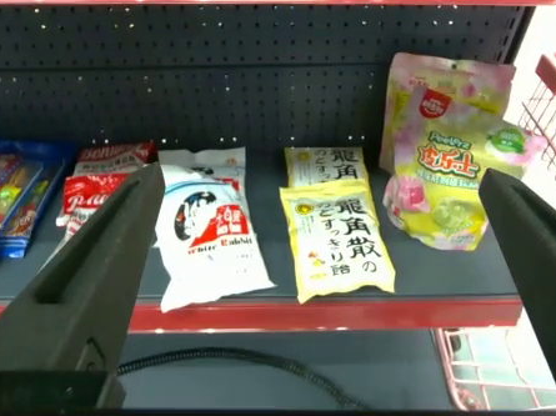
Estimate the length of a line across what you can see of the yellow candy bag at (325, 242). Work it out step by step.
True size ≈ 11.6 cm
Opposite edges: (292, 248), (379, 233)
Size in pixels = √((379 − 292)² + (248 − 233)²) = 88 px
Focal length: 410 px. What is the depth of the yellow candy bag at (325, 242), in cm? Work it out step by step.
Distance from the camera = focal length × true size ÷ size in pixels = 410 × 11.6 ÷ 88 = 54.0 cm
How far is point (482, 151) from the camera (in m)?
0.46
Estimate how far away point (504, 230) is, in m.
0.12
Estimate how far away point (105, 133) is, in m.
0.64
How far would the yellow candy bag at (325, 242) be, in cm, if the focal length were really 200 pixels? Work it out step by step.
Distance from the camera = focal length × true size ÷ size in pixels = 200 × 11.6 ÷ 88 = 26.4 cm
